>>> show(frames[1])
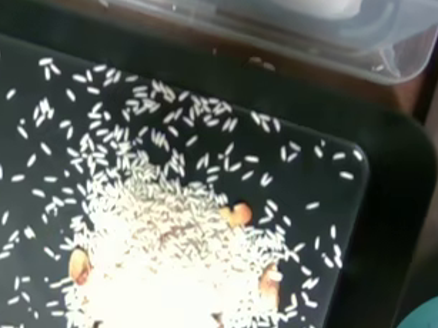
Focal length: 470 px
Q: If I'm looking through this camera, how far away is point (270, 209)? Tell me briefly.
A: Roughly 0.246 m.
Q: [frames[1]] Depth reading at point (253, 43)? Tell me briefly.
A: Roughly 0.246 m.
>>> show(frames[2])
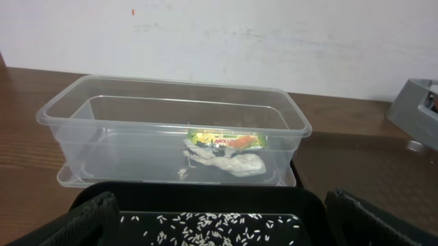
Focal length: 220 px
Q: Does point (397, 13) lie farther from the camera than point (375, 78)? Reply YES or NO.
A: NO
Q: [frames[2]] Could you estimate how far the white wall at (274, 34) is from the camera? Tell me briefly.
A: About 0.539 m.
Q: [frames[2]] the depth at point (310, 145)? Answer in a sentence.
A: It's roughly 0.415 m from the lens.
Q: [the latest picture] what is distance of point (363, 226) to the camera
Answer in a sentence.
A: That's 0.068 m.
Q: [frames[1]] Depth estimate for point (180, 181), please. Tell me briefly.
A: Approximately 0.238 m.
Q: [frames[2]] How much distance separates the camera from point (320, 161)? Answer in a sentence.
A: Point (320, 161) sits about 0.378 m away.
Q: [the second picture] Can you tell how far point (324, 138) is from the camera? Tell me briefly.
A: About 0.436 m from the camera.
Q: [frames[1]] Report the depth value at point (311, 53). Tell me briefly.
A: 0.253 m or so.
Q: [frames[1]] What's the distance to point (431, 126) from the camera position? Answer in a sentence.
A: The camera is 0.264 m from point (431, 126).
